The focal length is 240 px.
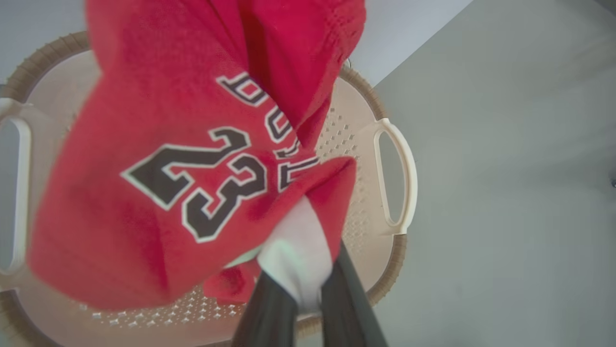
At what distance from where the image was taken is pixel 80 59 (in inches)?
6.18

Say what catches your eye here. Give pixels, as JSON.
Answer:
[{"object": "basket", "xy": [394, 179]}]

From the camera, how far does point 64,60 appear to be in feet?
0.502
